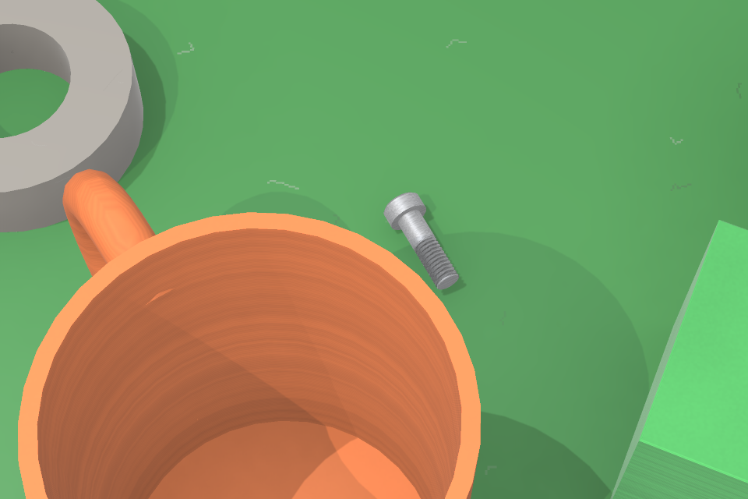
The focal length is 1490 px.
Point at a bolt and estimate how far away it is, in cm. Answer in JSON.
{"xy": [421, 237], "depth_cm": 34.4}
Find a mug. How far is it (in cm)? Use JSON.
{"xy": [244, 366], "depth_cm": 29.7}
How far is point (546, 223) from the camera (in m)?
0.35
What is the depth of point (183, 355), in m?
0.28
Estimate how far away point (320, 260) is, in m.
0.25
